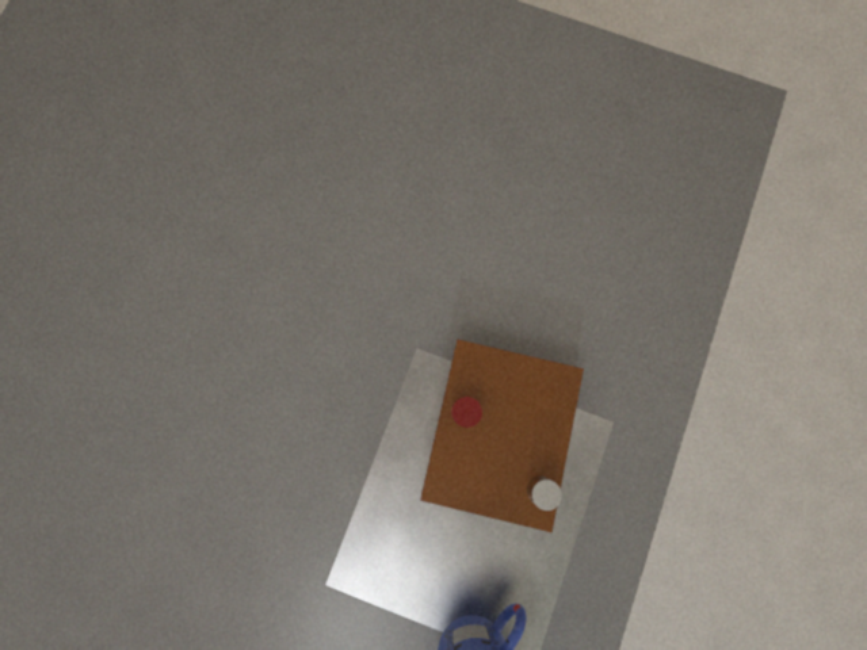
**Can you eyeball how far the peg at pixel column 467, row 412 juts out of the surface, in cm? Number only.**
2.1

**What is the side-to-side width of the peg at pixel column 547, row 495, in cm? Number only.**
2.8

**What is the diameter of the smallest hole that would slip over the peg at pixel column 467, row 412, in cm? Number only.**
3.1

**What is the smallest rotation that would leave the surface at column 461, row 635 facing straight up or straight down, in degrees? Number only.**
88

